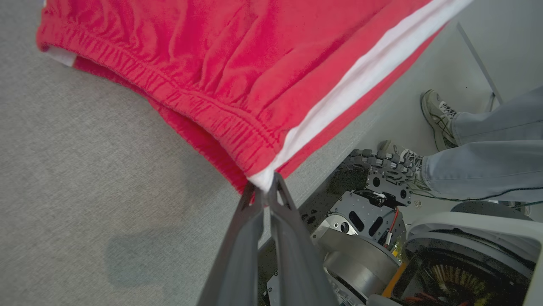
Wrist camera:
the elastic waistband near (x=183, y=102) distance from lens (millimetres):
138
